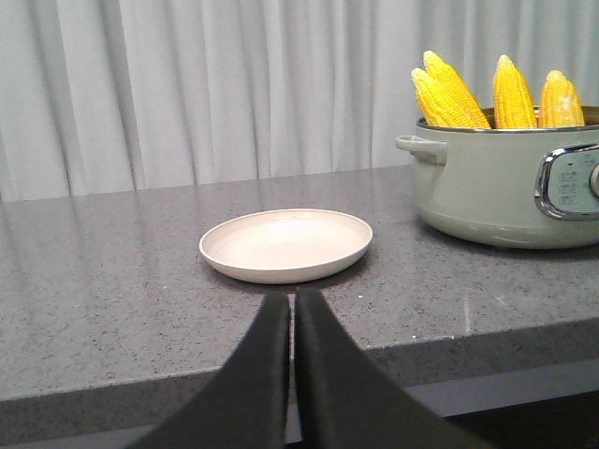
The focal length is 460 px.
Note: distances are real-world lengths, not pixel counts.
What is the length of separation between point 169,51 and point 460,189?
0.627 m

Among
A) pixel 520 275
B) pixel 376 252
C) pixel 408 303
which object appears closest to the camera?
pixel 408 303

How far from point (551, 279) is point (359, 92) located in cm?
60.3

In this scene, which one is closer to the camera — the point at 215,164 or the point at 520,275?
the point at 520,275

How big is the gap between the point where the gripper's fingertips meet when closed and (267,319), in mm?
24

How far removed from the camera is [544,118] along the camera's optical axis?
0.578 m

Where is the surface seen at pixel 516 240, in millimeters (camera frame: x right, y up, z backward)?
(233, -38, -479)

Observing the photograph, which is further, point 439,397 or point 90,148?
point 90,148

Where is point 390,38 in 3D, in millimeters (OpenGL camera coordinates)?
(200, 326, -917)

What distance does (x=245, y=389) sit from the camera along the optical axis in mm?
73

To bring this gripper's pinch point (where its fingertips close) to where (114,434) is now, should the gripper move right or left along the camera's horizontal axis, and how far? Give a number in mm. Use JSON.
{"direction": "left", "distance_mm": 131}

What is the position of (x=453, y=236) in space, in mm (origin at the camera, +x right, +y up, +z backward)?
(188, -37, -532)

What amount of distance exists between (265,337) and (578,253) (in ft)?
1.653

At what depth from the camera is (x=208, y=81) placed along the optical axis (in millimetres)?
885

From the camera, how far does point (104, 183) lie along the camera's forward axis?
3.054 ft

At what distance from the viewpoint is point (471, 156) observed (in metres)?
0.483

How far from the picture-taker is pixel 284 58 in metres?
0.897

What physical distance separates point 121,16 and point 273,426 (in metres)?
0.911

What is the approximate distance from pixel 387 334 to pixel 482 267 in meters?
0.164

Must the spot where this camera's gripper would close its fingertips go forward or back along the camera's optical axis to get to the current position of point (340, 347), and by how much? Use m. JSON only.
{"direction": "back", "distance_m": 0.033}

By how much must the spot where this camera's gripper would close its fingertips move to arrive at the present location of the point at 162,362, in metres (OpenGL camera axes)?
(-0.097, -0.091, -0.237)

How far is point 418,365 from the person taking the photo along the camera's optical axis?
0.364 meters

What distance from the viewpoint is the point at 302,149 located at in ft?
3.193

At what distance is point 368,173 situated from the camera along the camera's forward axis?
3.077 ft

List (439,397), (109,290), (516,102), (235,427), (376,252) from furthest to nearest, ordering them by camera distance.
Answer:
(516,102), (376,252), (109,290), (439,397), (235,427)

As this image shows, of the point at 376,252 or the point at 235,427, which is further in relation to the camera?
the point at 376,252

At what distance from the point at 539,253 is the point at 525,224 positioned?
0.053 meters
